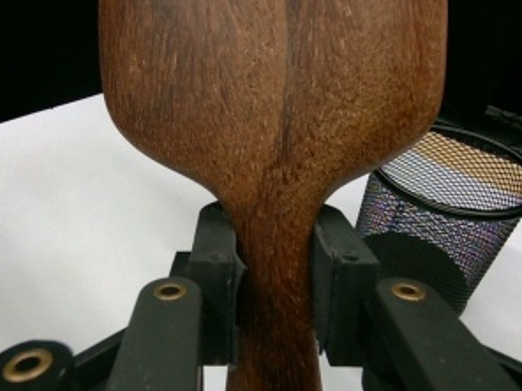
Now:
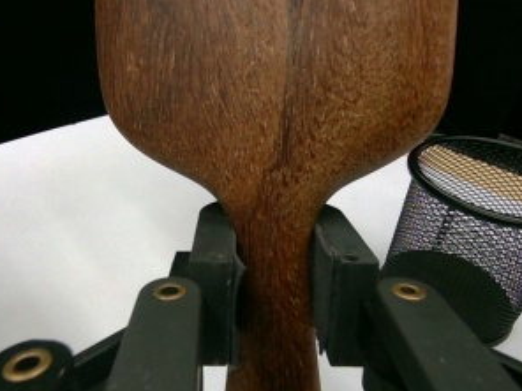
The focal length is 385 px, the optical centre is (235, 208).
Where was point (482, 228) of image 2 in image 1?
[436, 217]
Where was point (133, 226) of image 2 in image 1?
[115, 211]
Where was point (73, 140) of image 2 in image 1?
[55, 123]
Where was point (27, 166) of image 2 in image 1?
[9, 152]
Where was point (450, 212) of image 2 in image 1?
[407, 203]
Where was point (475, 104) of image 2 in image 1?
[464, 77]
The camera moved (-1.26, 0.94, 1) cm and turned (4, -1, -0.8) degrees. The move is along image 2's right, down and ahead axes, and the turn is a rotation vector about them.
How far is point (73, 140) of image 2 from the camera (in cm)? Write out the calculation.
Match in image 1: (55, 123)
Lens distortion: small
Corrected for the turn = (55, 123) rotated by (-4, 1, 0.8) degrees = (66, 149)
Disparity in y = 149 - 140 = 9 px, too small to triangulate
Estimated depth ~ 44.0 cm
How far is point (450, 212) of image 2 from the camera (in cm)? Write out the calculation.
Match in image 1: (407, 203)
Lens distortion: small
Corrected for the turn = (407, 203) rotated by (-4, 1, 0.8) degrees = (415, 232)
Disparity in x = 415 - 450 = -35 px
Pixels from centre = 415 - 235 = 180 px
Depth = (focal length * move right - pixels from centre * move ahead) / disparity = (385 * (-1.26) - 180 * 1) / (-35) = (-485.1 - 180) / (-35) = -665.1 / (-35) = 19.0 cm
